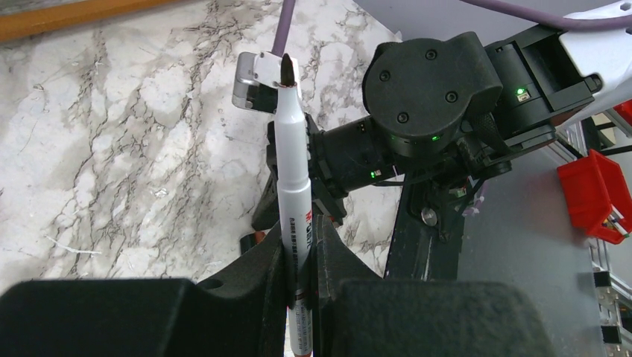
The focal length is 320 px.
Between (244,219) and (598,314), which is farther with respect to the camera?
(598,314)

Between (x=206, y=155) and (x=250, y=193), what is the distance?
0.063 meters

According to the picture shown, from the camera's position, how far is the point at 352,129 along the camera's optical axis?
0.854 feet

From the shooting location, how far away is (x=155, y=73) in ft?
1.167

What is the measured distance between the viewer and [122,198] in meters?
0.297

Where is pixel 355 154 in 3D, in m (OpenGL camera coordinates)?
(0.028, 0.022, -0.255)

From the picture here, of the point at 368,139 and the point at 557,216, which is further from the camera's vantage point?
the point at 557,216

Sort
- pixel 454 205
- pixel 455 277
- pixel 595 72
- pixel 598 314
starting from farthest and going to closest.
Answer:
1. pixel 598 314
2. pixel 454 205
3. pixel 455 277
4. pixel 595 72

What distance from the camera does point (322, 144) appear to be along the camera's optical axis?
26.6 centimetres

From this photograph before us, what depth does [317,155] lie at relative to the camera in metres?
0.261

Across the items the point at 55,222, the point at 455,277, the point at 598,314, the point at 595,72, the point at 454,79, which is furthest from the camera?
the point at 598,314

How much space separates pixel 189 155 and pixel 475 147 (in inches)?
10.77

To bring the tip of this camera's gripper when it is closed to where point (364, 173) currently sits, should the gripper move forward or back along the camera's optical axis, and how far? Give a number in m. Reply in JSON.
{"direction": "forward", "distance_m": 0.110}

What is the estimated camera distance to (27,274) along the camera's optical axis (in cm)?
24.7

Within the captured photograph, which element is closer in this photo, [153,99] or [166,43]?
[153,99]

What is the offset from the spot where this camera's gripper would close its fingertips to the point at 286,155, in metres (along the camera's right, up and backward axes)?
(-0.001, 0.026, 0.062)

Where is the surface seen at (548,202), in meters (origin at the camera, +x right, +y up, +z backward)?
(0.490, -0.043, -0.683)

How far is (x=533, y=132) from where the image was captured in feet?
0.738

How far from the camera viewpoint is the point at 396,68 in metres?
0.179

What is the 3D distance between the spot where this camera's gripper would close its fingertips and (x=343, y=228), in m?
0.262

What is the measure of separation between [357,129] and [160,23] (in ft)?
0.958

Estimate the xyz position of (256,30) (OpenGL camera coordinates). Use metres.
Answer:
(-0.088, 0.213, -0.451)

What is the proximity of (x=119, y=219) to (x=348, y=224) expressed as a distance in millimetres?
250

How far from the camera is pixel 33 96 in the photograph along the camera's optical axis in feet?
0.953

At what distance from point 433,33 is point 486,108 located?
54.2 centimetres

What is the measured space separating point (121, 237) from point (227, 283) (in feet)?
0.869

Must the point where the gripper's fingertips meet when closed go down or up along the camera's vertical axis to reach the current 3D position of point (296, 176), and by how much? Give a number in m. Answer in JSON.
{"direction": "up", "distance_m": 0.020}
